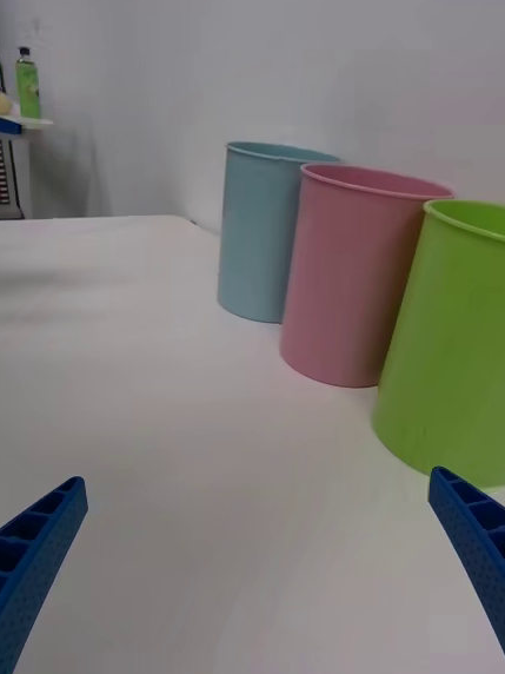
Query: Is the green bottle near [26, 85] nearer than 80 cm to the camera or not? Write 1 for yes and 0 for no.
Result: 0
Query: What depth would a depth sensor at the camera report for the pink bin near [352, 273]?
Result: That's 47.1 cm.
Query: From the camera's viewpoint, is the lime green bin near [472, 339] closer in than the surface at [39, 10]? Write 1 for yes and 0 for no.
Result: 1
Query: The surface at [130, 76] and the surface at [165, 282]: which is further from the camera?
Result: The surface at [130, 76] is farther.
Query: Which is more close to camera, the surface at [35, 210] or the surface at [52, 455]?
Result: It's the surface at [52, 455].
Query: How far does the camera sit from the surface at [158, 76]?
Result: It's roughly 112.4 cm from the lens.
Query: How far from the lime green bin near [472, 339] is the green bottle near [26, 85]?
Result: I get 169.6 cm.
